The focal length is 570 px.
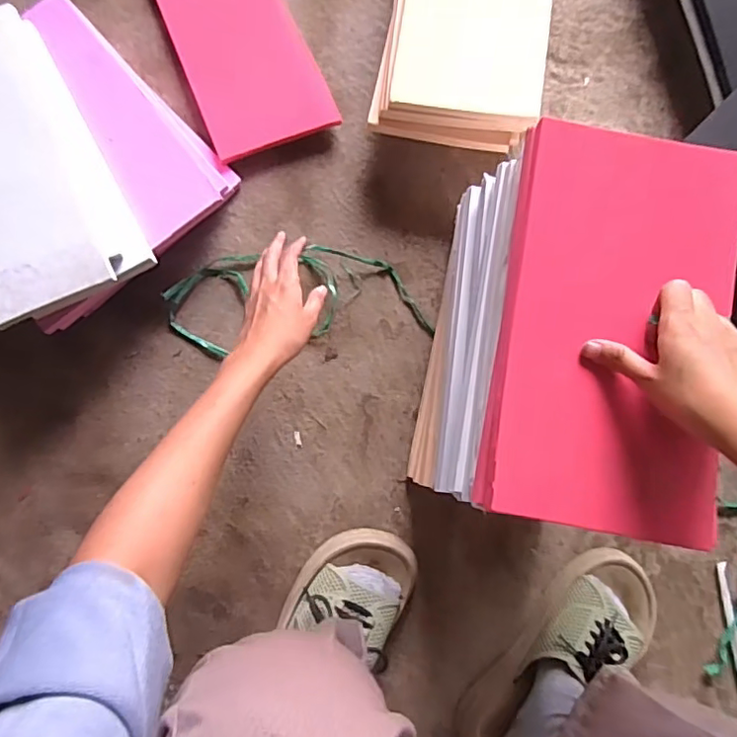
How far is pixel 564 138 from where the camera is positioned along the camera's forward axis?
0.420 meters

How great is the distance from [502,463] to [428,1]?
53.6 cm

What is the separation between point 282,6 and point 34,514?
2.120 ft

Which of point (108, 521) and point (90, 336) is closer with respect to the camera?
point (108, 521)

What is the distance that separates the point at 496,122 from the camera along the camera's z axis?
58.8 cm

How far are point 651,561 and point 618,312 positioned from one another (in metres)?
0.356

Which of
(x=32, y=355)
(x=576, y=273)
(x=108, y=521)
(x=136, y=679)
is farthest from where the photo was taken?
(x=32, y=355)

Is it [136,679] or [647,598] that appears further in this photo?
[647,598]

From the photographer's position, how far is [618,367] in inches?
15.44

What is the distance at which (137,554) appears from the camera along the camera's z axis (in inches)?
12.93

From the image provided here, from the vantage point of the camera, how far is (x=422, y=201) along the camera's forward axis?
0.658 m

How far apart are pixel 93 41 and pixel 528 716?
0.797 meters

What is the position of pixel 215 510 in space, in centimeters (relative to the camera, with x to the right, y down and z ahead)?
(-16.4, 15.1, 61.1)

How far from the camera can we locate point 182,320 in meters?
0.626

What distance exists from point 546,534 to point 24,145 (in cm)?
66.6

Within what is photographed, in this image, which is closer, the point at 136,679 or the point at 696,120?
the point at 136,679

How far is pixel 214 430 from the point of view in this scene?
39.8 centimetres

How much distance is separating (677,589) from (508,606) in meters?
0.188

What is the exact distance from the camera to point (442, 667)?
0.613 metres

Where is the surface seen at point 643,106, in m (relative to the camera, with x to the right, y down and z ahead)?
(0.329, -0.315, 0.692)

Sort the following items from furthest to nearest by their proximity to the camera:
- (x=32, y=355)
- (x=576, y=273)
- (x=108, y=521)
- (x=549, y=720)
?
(x=32, y=355), (x=549, y=720), (x=576, y=273), (x=108, y=521)

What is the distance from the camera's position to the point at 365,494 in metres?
0.630

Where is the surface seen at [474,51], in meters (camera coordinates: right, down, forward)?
(0.116, -0.348, 0.623)
